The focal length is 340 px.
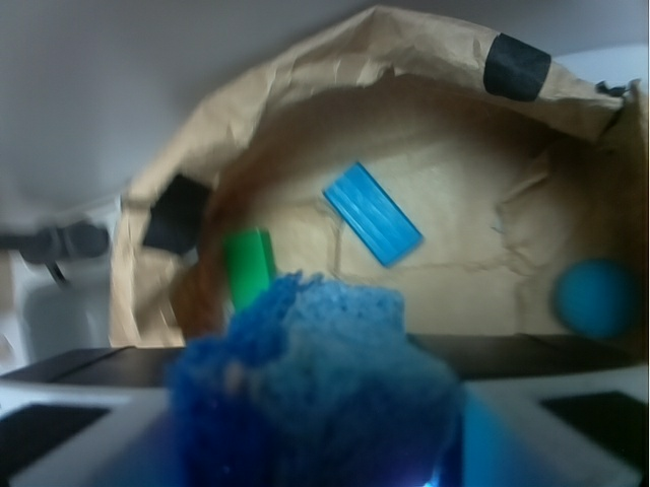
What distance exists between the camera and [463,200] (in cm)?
20.4

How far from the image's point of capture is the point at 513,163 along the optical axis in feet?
0.64

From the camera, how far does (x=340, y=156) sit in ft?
0.72

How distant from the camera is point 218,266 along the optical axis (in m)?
0.23

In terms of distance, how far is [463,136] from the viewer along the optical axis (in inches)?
7.95

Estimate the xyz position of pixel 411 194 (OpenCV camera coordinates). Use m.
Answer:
(0.065, -0.034, 0.211)

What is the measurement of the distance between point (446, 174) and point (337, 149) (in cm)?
7.0

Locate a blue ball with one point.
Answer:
(597, 298)

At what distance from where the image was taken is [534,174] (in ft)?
0.63

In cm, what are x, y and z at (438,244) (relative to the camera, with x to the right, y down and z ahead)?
(8.0, -0.3, 20.7)

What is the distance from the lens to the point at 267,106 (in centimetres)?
18.5

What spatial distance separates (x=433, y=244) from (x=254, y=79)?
5.66 inches

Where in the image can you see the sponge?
(314, 375)

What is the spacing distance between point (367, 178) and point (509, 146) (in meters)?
0.09

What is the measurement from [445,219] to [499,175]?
0.04m

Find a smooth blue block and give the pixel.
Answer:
(373, 214)

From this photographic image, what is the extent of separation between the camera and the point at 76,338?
0.33m
